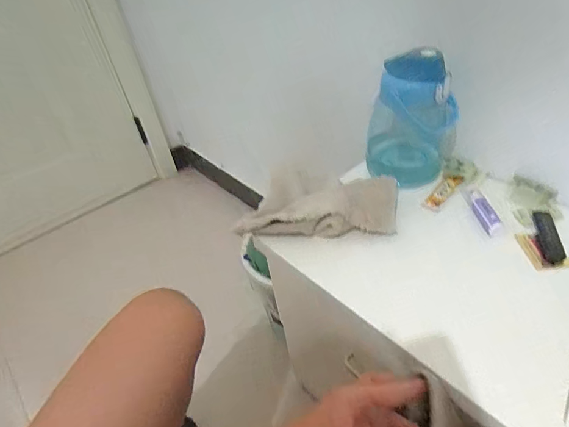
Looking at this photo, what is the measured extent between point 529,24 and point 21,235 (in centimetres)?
146.9

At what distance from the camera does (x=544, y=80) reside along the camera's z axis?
50.7 centimetres

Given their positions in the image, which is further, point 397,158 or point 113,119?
point 113,119

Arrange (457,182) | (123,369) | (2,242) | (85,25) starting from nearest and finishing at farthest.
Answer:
(123,369) < (457,182) < (85,25) < (2,242)

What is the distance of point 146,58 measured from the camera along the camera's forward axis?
113.5 cm

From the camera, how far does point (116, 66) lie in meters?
1.18

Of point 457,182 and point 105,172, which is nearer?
point 457,182

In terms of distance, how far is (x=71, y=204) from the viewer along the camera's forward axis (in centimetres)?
158.0

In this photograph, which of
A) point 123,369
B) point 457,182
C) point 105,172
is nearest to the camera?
point 123,369

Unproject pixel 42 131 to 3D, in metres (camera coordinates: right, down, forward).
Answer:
(-0.814, -0.280, 1.348)

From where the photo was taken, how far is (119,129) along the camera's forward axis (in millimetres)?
1418

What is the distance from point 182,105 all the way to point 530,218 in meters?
1.21

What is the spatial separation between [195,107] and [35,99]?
0.48m

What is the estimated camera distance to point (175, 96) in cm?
132.6

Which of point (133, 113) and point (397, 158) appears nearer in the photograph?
point (397, 158)

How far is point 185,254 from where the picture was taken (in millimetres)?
1378

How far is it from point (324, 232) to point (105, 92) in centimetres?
109.0

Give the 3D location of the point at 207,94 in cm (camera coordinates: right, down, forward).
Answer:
(-27.0, -42.4, 134.6)

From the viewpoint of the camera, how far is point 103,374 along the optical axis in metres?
0.44

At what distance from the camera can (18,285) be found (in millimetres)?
1269

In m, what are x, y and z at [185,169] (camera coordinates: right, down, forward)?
(-0.401, -0.179, 1.563)

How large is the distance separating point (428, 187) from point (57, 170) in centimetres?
138.8

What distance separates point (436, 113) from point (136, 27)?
2.601ft
